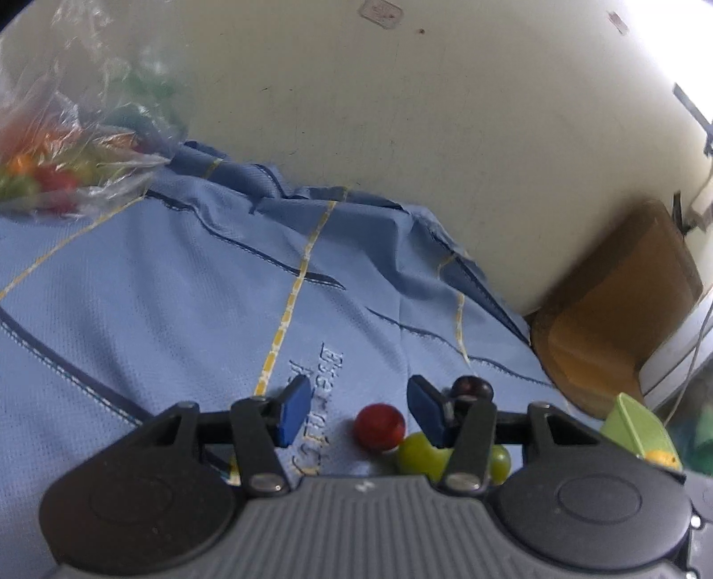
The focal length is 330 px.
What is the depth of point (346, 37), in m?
0.218
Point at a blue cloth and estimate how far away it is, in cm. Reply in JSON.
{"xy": [161, 306], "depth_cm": 15.6}
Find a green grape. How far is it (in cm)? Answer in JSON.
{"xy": [417, 457], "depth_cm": 14.5}
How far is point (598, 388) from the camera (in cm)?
38.4
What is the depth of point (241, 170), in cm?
27.2
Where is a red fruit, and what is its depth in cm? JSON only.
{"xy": [379, 425], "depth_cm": 15.3}
